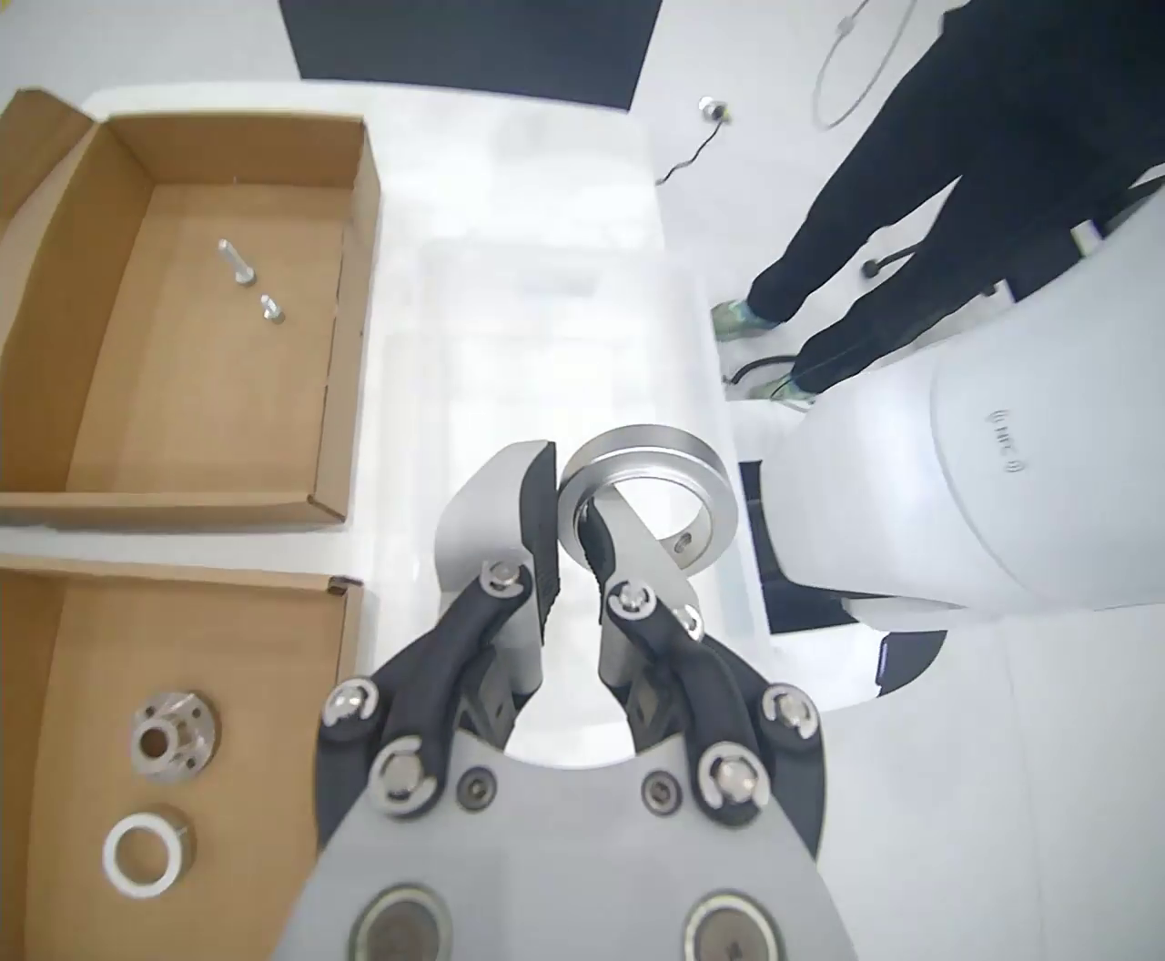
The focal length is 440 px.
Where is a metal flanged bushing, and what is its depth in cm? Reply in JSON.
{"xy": [176, 732], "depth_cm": 24.4}
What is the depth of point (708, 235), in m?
1.438
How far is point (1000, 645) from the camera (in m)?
1.228
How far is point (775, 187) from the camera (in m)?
1.564
